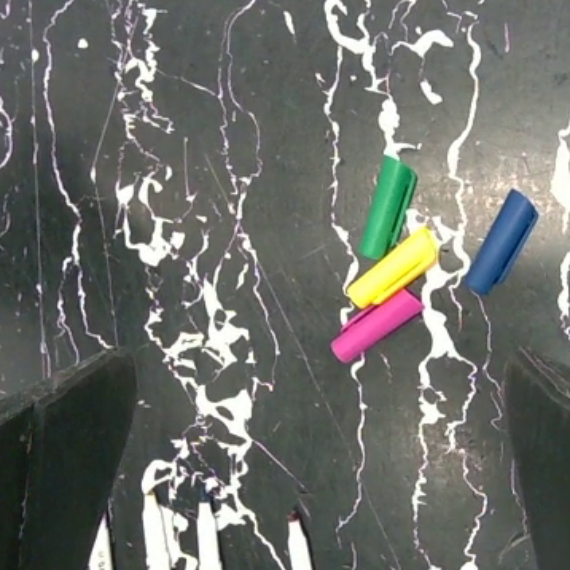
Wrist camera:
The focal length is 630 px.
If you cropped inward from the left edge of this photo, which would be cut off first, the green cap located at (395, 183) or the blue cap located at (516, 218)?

The green cap

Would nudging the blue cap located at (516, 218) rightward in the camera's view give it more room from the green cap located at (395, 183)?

Yes

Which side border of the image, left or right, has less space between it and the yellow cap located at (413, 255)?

Right

